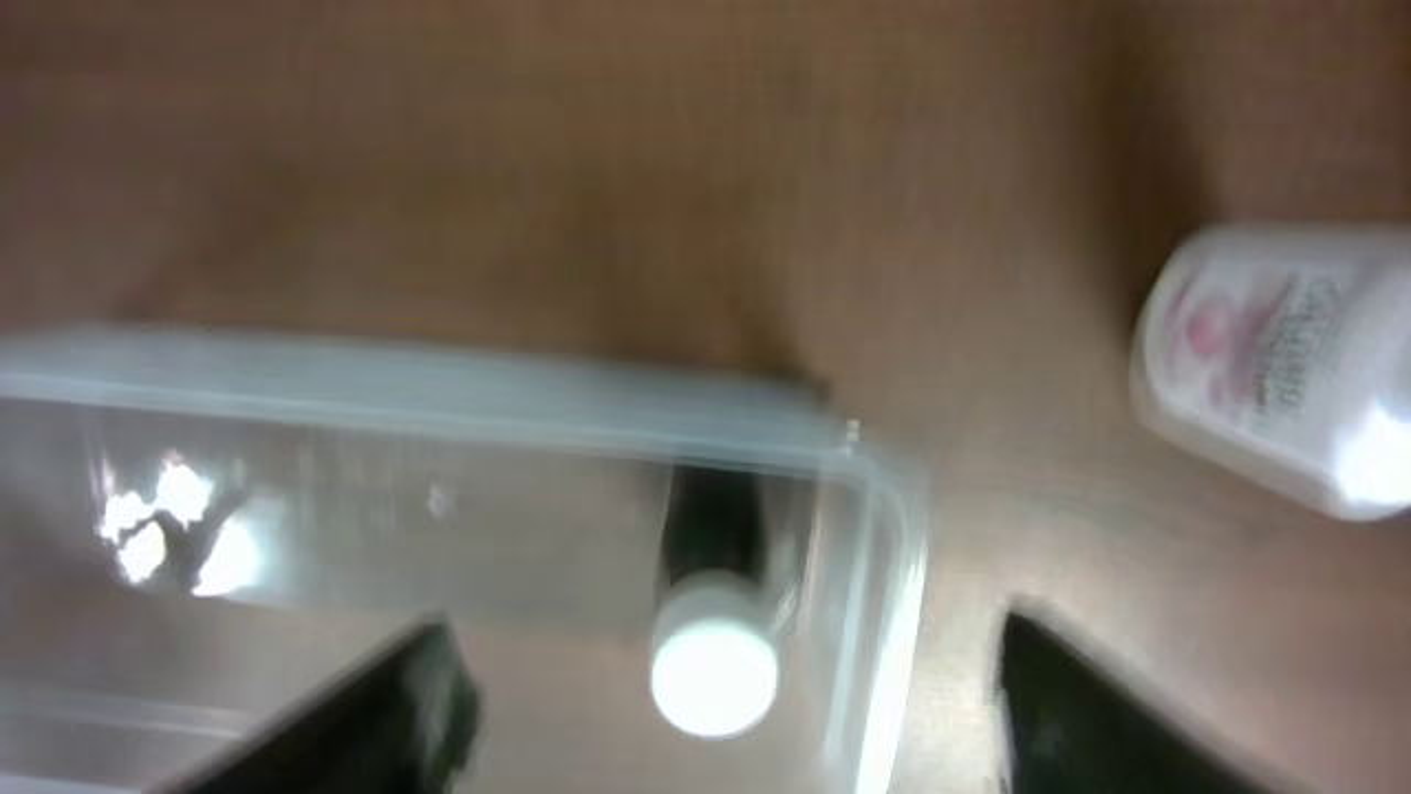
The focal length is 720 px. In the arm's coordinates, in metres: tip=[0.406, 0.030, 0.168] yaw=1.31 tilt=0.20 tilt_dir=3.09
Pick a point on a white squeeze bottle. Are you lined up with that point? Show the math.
White squeeze bottle: at (1271, 356)
Going straight down, the gripper lands at: (721, 378)
Gap right in the image ≈ 0.148 m
Gap up in the image ≈ 0.024 m
Image right, in the arm's axes = (cos(yaw), sin(yaw)) = (cos(1.31), sin(1.31)) = (0.258, 0.966)
Image up, in the arm's axes = (-sin(yaw), cos(yaw)) = (-0.966, 0.258)
Move = gap right × image right + gap up × image up = 0.148 × (0.258, 0.966) + 0.024 × (-0.966, 0.258) = (0.015, 0.149) m
New position = tip + move = (0.406, 0.030) + (0.015, 0.149) = (0.421, 0.179) m
Distance to move = √(0.015² + 0.149²) = 0.150 m
Lined up (within 0.02 m)? 0.150 ≥ 0.02, so no
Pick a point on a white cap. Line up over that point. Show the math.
White cap: at (713, 642)
Going straight down, the gripper lands at: (721, 378)
Gap right in the image ≈ 0.000 m
Gap up in the image ≈ -0.039 m
Image right, in the arm's axes = (cos(yaw), sin(yaw)) = (cos(1.31), sin(1.31)) = (0.258, 0.966)
Image up, in the arm's axes = (-sin(yaw), cos(yaw)) = (-0.966, 0.258)
Move = gap right × image right + gap up × image up = 0.000 × (0.258, 0.966) + (-0.039) × (-0.966, 0.258) = (0.038, -0.010) m
New position = tip + move = (0.406, 0.030) + (0.038, -0.010) = (0.444, 0.020) m
Distance to move = √(0.038² + (-0.010)²) = 0.039 m
Lined up to begin with (within 0.02 m)? 0.039 ≥ 0.02, so no
